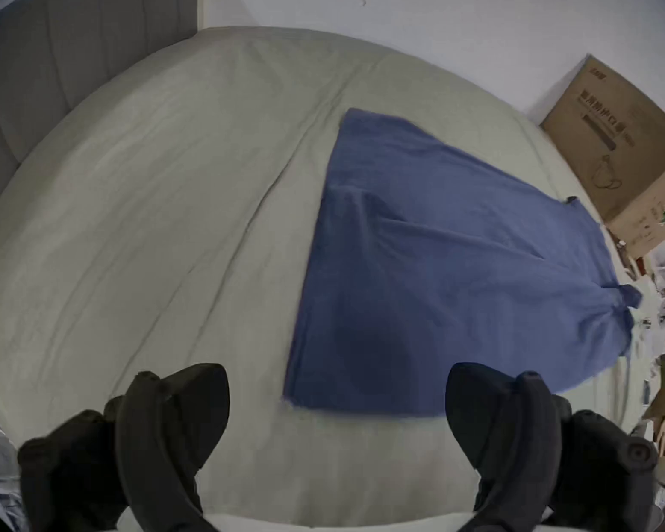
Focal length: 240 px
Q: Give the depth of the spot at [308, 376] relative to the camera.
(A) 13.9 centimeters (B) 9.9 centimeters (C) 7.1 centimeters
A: (A)
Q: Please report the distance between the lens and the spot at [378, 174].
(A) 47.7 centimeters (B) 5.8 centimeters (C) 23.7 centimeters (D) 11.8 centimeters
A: (C)
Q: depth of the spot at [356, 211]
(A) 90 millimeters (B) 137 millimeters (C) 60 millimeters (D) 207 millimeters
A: (D)
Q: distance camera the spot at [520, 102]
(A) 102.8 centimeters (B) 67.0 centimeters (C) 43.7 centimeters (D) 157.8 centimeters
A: (B)
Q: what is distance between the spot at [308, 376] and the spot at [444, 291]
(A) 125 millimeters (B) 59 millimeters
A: (A)
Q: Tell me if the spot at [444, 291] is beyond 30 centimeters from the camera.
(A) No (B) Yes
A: (A)
